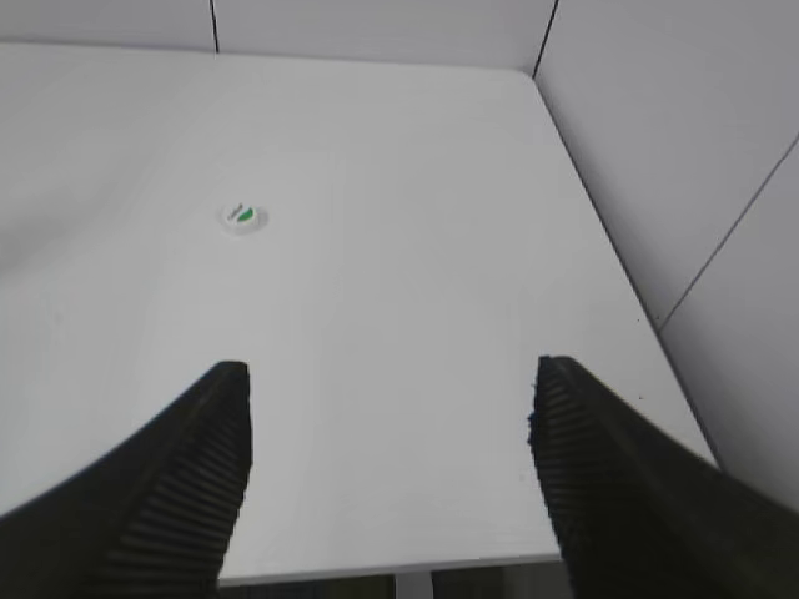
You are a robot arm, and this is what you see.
Which way should I jog the tool to line it up with the cap seen at <246, 216>, left or right?
a. left
b. right
a. left
Tool tip moves 60 centimeters along its heading. Still short of the cap seen at <246, 216> afterwards?
a. No
b. Yes
a. No
